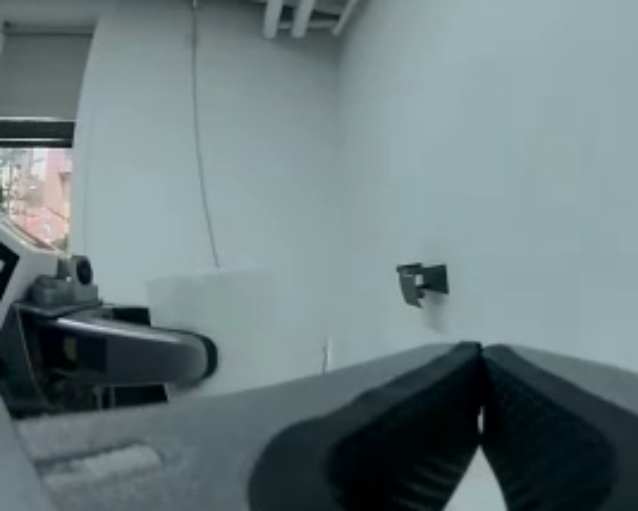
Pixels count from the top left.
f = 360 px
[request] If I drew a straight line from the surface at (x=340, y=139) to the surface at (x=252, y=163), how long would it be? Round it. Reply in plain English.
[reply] Looks like 0.6 m.
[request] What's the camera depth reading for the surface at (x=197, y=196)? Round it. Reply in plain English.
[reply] 2.1 m, roughly.
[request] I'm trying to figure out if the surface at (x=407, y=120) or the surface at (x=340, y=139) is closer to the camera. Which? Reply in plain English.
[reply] The surface at (x=407, y=120) is nearer.
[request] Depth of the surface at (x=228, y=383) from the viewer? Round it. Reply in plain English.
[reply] Roughly 0.2 m from the viewpoint.
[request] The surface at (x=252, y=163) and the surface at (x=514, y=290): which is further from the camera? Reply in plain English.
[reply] My answer is the surface at (x=252, y=163).
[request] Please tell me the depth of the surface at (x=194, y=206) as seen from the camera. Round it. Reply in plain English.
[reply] 2.1 m or so.
